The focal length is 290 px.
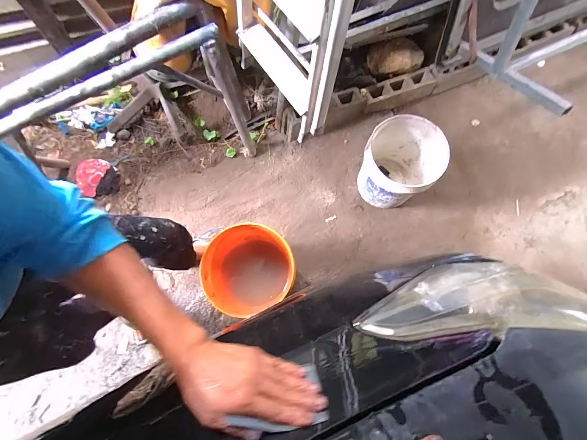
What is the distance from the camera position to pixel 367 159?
1.15 metres

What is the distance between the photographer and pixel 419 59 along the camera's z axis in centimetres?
144.5

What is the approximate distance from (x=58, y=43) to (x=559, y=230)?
8.245 ft

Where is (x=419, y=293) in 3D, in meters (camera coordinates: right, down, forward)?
(0.209, 0.121, 0.475)

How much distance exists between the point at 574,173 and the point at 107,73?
206.0 centimetres

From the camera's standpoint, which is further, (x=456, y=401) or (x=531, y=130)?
(x=531, y=130)

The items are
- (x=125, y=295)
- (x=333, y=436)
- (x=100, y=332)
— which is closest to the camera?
(x=333, y=436)

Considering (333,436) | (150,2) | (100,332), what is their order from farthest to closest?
(100,332), (150,2), (333,436)

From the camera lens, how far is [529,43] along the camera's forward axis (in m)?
1.55

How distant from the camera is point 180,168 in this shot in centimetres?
134.6

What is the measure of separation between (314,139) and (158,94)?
2.631 feet

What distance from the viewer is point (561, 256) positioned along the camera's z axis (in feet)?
4.28

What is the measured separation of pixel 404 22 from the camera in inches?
50.20

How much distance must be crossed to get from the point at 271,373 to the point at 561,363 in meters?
0.39

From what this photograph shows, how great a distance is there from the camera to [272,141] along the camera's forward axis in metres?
1.43

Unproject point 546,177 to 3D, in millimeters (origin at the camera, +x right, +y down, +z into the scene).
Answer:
(1298, -218, 1470)

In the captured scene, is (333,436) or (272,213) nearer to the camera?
(333,436)

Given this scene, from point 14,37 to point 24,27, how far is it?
0.06m

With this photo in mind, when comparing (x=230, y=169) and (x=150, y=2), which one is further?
(x=230, y=169)

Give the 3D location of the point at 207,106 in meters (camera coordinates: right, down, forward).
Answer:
(-0.432, -0.567, 1.435)

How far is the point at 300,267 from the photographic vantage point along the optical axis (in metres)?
1.30

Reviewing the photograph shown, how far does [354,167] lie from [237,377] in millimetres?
1190

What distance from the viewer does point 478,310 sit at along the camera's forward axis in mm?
451
